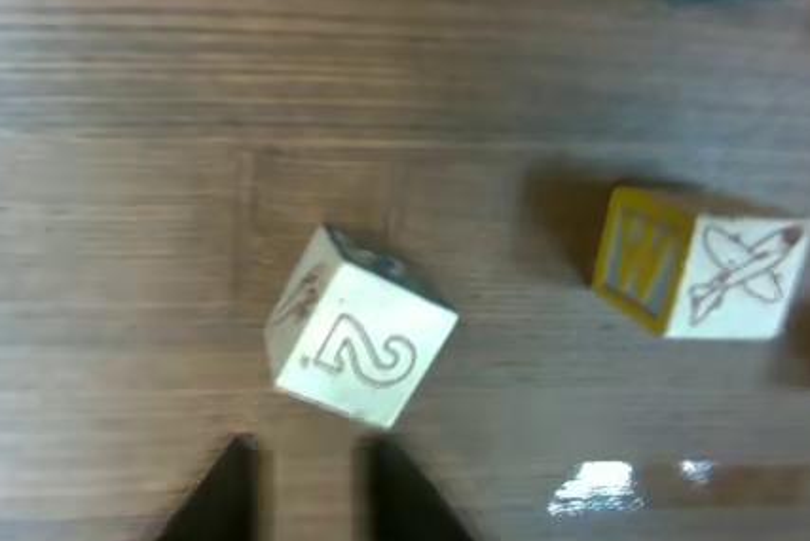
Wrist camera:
Q: If the pale cube near [704, 253] were pushed directly away from the centre of the photo, which way would it move in the image, left or right?
a. left
b. right
A: b
Q: If the camera swivels sideways, in which direction, left or right, is the pale cube near [704, 253] lost before it is ever centred?
a. left
b. right
A: a
